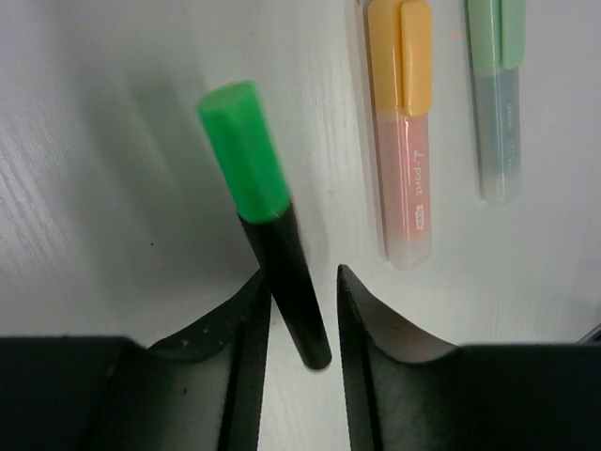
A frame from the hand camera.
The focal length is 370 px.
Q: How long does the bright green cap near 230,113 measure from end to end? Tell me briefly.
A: Roughly 3.8 centimetres at its longest.
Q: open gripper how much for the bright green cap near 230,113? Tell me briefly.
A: roughly 1.5 centimetres
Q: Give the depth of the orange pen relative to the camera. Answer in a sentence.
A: The orange pen sits about 13.5 centimetres away.
